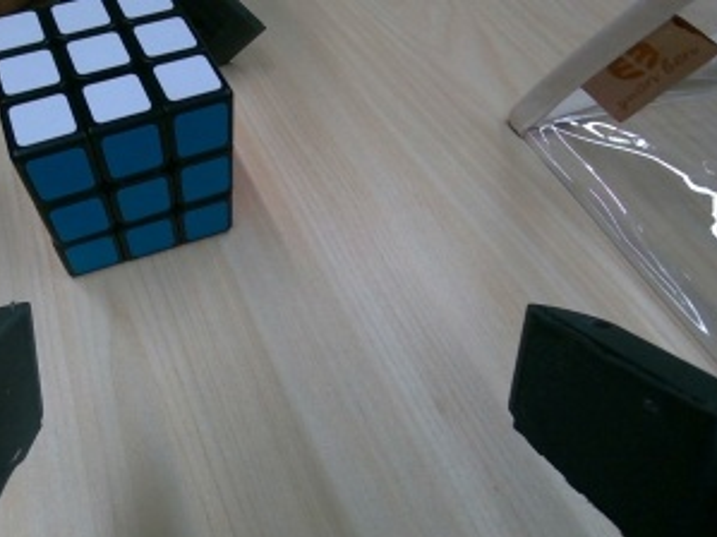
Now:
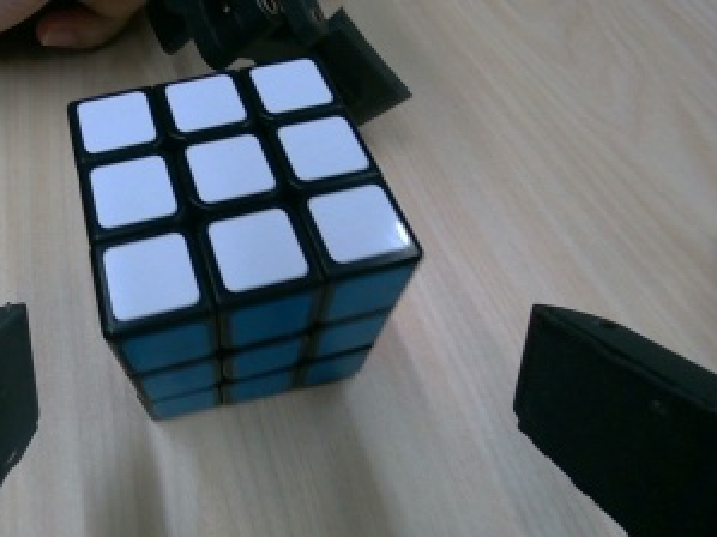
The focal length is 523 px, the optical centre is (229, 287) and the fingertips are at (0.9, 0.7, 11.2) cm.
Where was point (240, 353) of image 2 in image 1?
[121, 188]
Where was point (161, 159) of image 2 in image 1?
[49, 51]
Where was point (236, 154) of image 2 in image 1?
[102, 44]
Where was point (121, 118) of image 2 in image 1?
[17, 29]
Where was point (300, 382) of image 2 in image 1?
[183, 236]
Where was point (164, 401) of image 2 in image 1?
[74, 246]
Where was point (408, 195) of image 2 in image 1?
[269, 105]
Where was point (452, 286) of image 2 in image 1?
[304, 166]
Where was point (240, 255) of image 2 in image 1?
[104, 101]
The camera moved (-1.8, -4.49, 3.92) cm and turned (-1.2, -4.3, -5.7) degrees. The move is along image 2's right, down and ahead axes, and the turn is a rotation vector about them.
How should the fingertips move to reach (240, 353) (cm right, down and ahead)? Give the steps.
Same point in image 1: (121, 188)
Lens distortion: small
With the camera's turn undone = (121, 188) rotated by (1.2, 4.3, 5.7) degrees = (172, 170)
Shift in y = 170 - 353 = -183 px
Pixels from centre = 170 - 287 = -117 px
Depth = (focal length * move down - pixels from centre * move ahead) / shift = (523 * (-4.49) - (-117) * 3.92) / (-183) = (-2348.27 - (-458.64)) / (-183) = -1889.63 / (-183) = 10.3 cm
Right of the camera = (x - centre x) * depth / focal length = (240 - 229) * 10.3 / 523 = 0.2 cm
Down from the camera = (y - centre y) * depth / focal length = (353 - 287) * 10.3 / 523 = 1.3 cm
From the fingertips = (right, down, depth) - fingertips = (0.2, 1.3, 10.3) - (0.9, 0.7, 11.2) = (-0.7, 0.6, -0.9) cm
Between the fingers? yes
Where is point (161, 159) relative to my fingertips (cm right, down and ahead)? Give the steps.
Same point in image 1: (49, 51)
Lens distortion: small
With the camera's turn undone = (49, 51) rotated by (1.2, 4.3, 5.7) degrees = (115, 28)
Shift in y = 28 - 159 = -131 px
Pixels from centre = 28 - 287 = -259 px
Depth = (focal length * move down - pixels from centre * move ahead) / shift = (523 * (-4.49) - (-259) * 3.92) / (-131) = (-2348.27 - (-1015.28)) / (-131) = -1332.99 / (-131) = 10.2 cm
Right of the camera = (x - centre x) * depth / focal length = (161 - 229) * 10.2 / 523 = -1.3 cm
Down from the camera = (y - centre y) * depth / focal length = (159 - 287) * 10.2 / 523 = -2.5 cm
From the fingertips = (right, down, depth) - fingertips = (-1.3, -2.5, 10.2) - (0.9, 0.7, 11.2) = (-2.2, -3.2, -1.0) cm
Between the fingers? no
